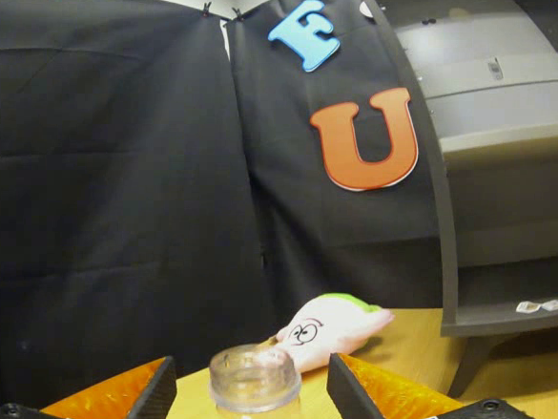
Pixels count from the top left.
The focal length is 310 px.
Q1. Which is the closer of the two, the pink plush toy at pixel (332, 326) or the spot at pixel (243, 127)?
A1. the pink plush toy at pixel (332, 326)

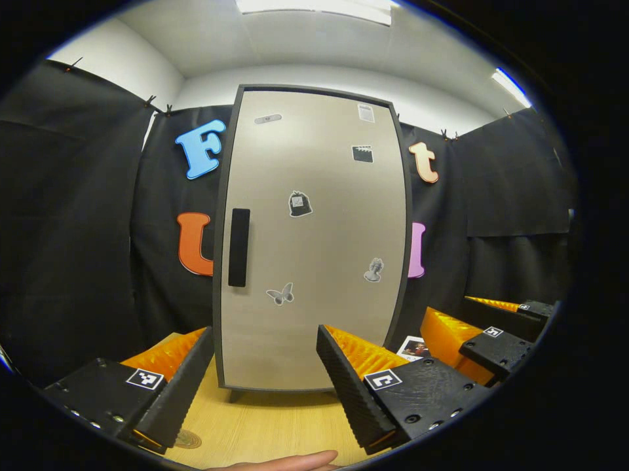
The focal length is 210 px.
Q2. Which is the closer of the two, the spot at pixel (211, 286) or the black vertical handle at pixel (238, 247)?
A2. the black vertical handle at pixel (238, 247)

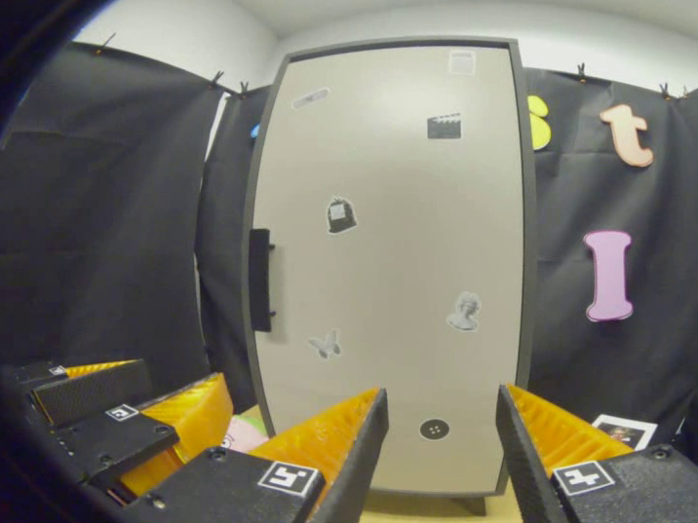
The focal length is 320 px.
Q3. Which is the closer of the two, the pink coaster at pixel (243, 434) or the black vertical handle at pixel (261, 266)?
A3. the black vertical handle

